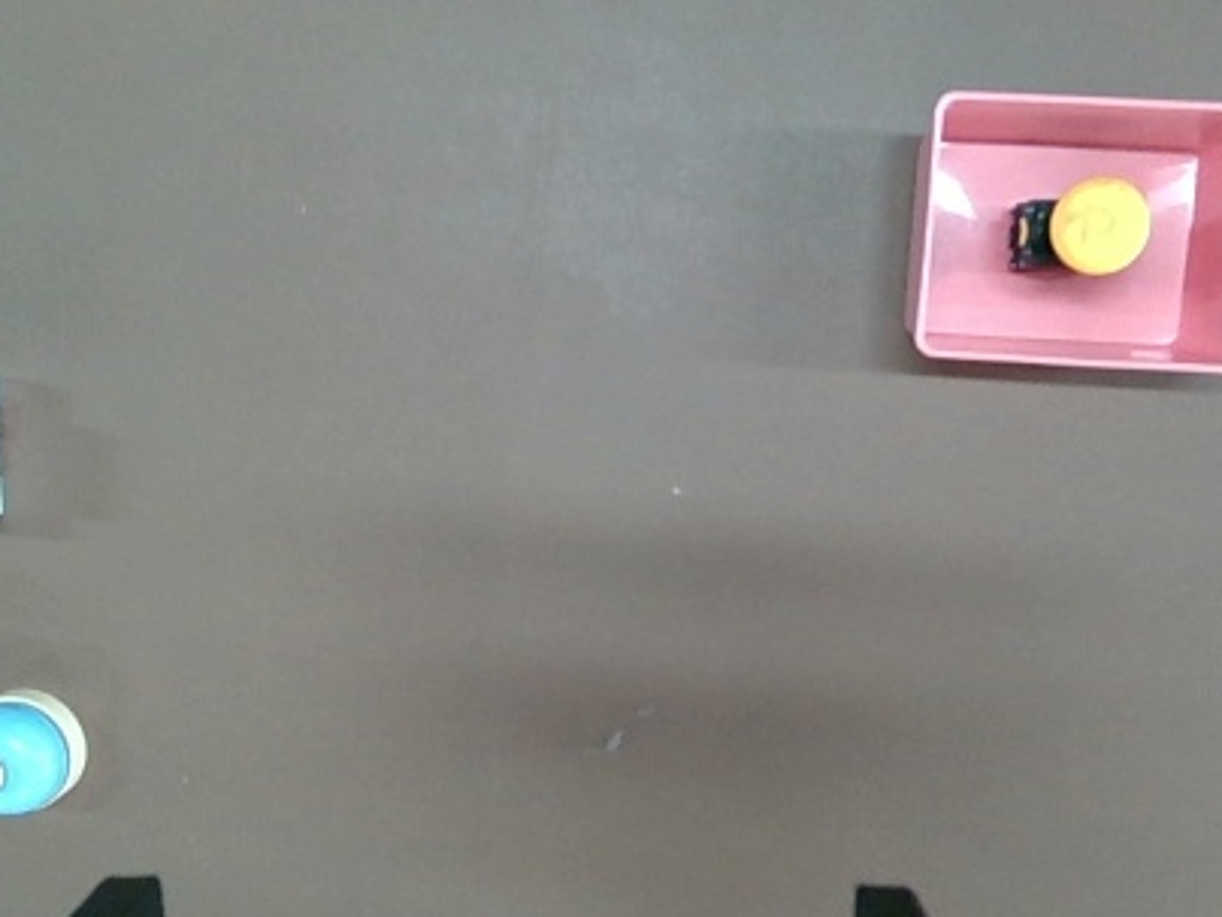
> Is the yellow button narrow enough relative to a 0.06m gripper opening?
yes
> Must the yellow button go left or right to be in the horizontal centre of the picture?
left
